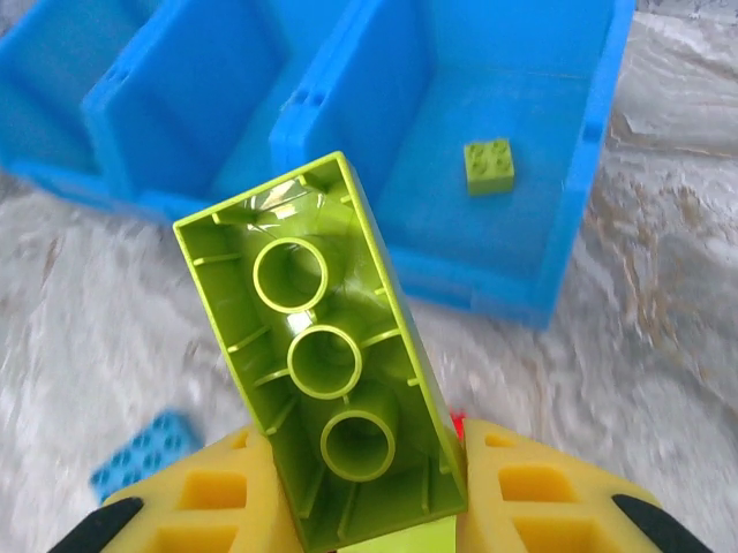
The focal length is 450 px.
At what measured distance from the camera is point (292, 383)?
0.09 metres

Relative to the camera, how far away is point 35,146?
1.297 feet

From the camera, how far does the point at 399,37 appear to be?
311 millimetres

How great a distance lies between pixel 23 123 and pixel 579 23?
17.84 inches

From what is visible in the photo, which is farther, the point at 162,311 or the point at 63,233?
the point at 63,233

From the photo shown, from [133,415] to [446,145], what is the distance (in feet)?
1.00

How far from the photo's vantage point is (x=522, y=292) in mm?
231

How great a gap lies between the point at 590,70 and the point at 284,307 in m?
0.36

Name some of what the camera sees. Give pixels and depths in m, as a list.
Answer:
- long lime brick (329, 369): 0.082 m

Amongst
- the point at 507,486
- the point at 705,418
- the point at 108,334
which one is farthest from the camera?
the point at 108,334

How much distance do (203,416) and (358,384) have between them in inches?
10.10

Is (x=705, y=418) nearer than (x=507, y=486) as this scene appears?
No

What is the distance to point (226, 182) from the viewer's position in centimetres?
38.8

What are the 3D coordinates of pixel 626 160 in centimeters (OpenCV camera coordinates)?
(18.1, -8.2, 31.6)

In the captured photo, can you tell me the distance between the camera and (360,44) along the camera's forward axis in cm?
26.6

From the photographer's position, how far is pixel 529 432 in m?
0.25

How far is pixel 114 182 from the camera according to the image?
1.061ft

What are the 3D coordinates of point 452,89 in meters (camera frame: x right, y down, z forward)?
(0.069, -0.158, 0.377)
